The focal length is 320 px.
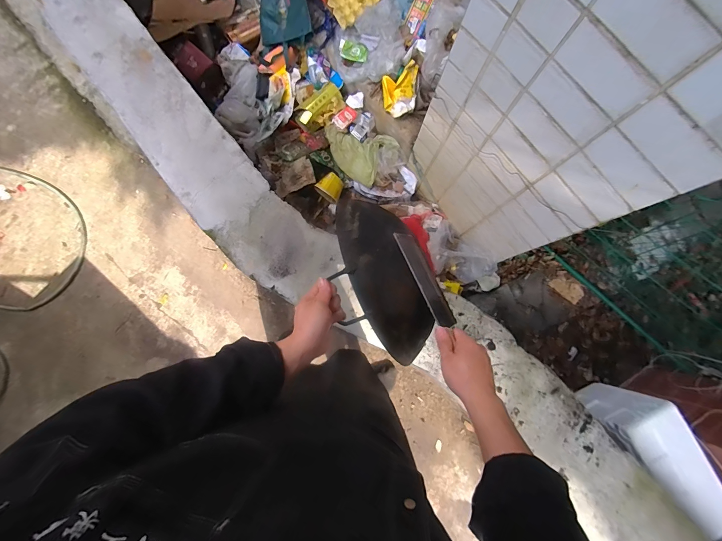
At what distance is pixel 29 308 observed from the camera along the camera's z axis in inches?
57.10

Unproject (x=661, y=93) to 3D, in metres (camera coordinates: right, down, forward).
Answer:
(0.567, -0.335, 0.595)

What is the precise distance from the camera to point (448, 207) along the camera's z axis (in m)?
1.563

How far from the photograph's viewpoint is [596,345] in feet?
5.437

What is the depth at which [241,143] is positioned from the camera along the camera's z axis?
5.764 feet

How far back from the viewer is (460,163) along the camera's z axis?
4.154 ft

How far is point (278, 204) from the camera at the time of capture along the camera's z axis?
99.6cm

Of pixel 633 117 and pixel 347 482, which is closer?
pixel 347 482

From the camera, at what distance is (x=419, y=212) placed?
1.643 m

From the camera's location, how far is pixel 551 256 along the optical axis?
5.411ft

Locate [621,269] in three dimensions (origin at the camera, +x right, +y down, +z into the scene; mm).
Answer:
(1329, -6, 1609)

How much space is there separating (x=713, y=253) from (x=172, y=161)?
2.544m

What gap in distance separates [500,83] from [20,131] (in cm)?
238.0

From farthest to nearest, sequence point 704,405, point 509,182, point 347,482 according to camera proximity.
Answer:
point 704,405, point 509,182, point 347,482

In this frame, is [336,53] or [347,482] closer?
[347,482]

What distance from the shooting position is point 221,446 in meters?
0.301

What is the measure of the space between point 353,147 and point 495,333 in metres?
1.153

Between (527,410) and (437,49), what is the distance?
4.453 feet

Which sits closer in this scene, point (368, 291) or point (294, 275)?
point (368, 291)

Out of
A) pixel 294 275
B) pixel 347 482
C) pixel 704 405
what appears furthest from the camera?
pixel 704 405

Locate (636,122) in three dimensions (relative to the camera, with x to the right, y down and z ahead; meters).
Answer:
(0.579, -0.311, 0.662)

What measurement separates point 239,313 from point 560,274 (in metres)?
1.629

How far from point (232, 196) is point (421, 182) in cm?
96.3
